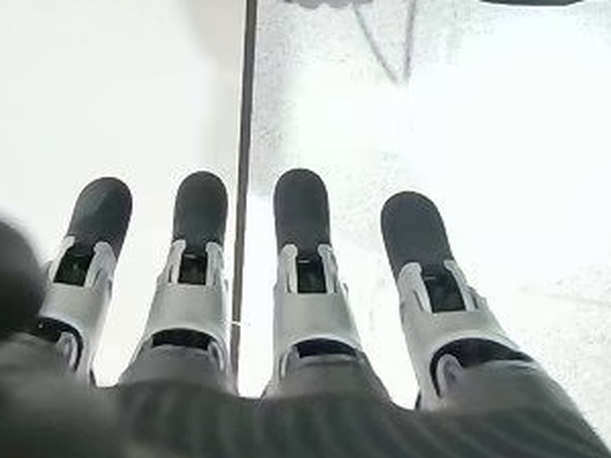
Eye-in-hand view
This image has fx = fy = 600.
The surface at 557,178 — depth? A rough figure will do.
52 centimeters
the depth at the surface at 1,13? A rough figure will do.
21 centimeters
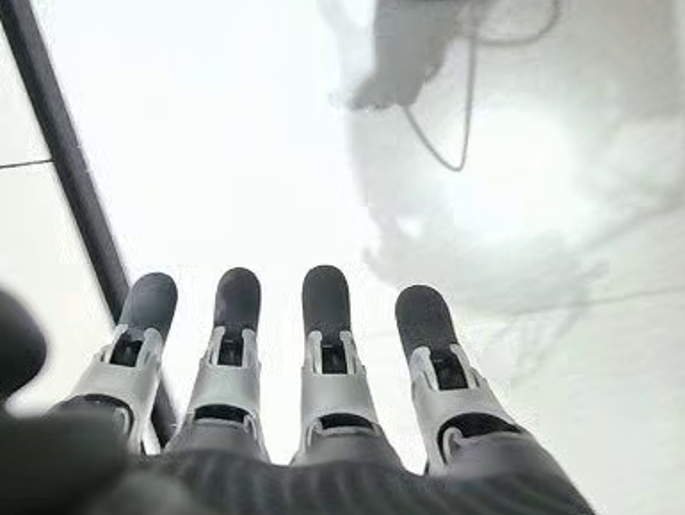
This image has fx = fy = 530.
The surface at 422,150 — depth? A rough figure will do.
56 centimeters
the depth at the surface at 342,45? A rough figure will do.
54 centimeters
